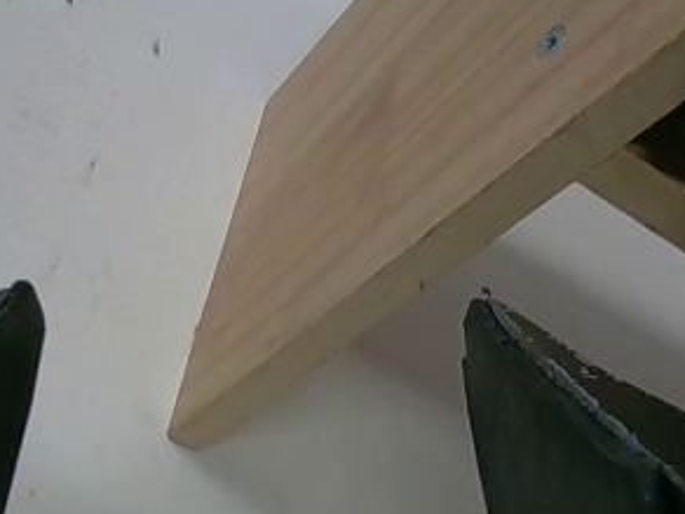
State how much farther from the camera the spot at column 160, row 273 is than the spot at column 491, row 334. Roughly is fine. 248 mm.
Please tell me the depth of the spot at column 404, row 116 as seen from the camera. Roughly is fine. 301 mm.
Tell me how far into the scene the spot at column 242, row 172 sits, measured from the camera. Roughly is fine. 443 mm.
Estimate depth: the spot at column 212, row 69. Roughly is fine. 465 mm.
What's the distance from my viewpoint to the spot at column 507, row 350? Roughly is fine. 127 mm.
camera to the spot at column 331, row 245 distance pls
Roughly is fine. 301 mm.
How far are the spot at column 212, row 69 and the spot at column 404, row 116 from each other? Roughly is fine. 192 mm.
